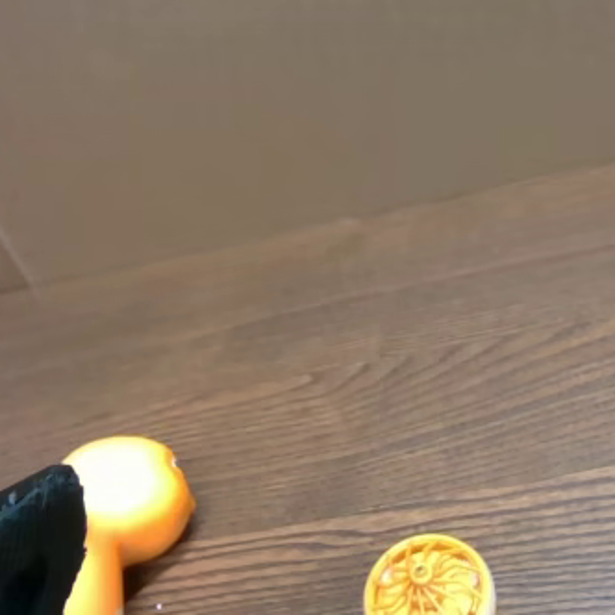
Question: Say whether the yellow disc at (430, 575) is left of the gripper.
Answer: No

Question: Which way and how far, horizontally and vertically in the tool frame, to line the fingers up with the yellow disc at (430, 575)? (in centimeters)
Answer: The gripper should go 2.0cm to the right and 13.7cm down.

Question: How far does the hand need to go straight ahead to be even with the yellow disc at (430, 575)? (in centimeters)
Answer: I'd say 9.2cm.

